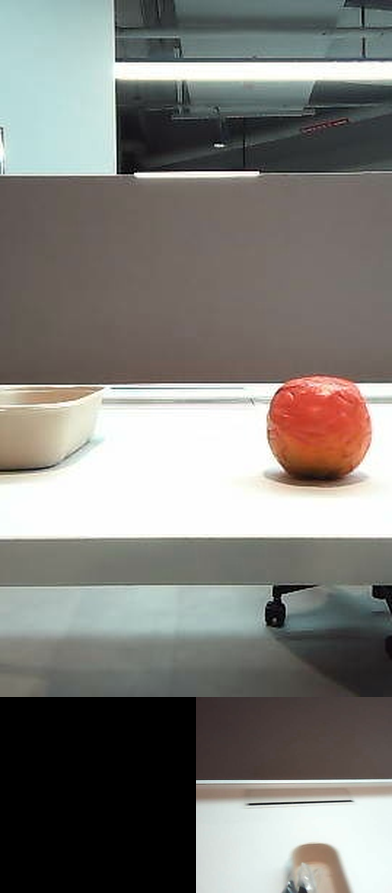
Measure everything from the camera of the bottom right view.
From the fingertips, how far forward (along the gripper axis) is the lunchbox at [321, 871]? 29.9 cm.
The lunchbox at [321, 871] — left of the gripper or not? No.
